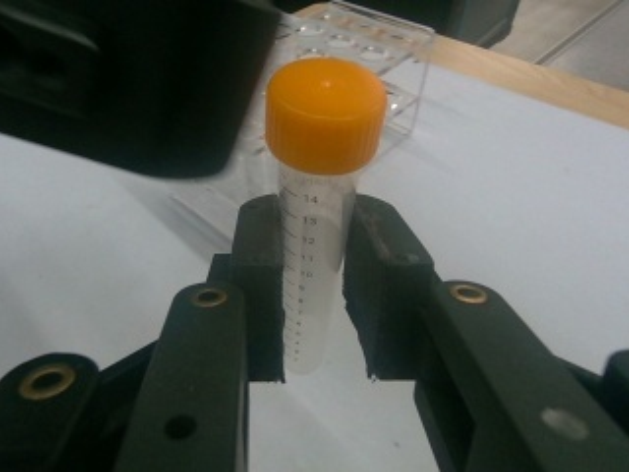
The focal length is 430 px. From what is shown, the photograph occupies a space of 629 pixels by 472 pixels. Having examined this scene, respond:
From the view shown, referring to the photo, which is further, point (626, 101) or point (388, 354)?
point (626, 101)

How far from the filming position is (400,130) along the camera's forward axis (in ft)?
1.018

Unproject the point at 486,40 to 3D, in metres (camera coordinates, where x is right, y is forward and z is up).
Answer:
(0.650, 1.670, 0.745)

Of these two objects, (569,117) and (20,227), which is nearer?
(20,227)

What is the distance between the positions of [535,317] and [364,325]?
0.158m

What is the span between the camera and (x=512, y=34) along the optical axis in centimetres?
198.7

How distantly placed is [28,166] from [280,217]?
279mm

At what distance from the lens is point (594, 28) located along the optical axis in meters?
2.035

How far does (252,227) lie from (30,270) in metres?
0.202

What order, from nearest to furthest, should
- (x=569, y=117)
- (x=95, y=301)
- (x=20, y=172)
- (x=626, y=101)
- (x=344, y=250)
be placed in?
(x=344, y=250) < (x=95, y=301) < (x=20, y=172) < (x=569, y=117) < (x=626, y=101)

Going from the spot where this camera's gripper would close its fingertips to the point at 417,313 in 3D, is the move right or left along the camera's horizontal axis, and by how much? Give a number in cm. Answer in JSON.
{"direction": "right", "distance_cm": 1.8}

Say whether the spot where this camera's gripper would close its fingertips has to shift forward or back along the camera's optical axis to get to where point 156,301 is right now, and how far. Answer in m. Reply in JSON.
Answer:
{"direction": "forward", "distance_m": 0.099}

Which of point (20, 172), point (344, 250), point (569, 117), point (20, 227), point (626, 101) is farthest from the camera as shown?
point (626, 101)

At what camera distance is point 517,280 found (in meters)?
0.226

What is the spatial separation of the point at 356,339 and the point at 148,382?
157 millimetres

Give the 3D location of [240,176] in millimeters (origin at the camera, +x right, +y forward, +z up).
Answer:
(-34, 195, 28)

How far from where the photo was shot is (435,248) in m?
0.239

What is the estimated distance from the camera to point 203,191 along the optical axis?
9.04 inches

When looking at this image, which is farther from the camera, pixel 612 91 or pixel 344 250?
pixel 612 91

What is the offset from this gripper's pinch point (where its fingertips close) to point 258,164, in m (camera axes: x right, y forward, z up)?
(-0.026, 0.079, 0.039)

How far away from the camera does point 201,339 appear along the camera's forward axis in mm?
61

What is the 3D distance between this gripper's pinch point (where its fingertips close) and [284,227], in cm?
3.2

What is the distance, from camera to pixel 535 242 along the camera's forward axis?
0.244m

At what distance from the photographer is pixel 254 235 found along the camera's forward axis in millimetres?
80

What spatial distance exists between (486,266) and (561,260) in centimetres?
4.1

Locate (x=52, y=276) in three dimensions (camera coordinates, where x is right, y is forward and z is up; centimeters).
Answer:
(-14.2, 22.0, -2.2)

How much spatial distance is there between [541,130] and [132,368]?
1.072 feet
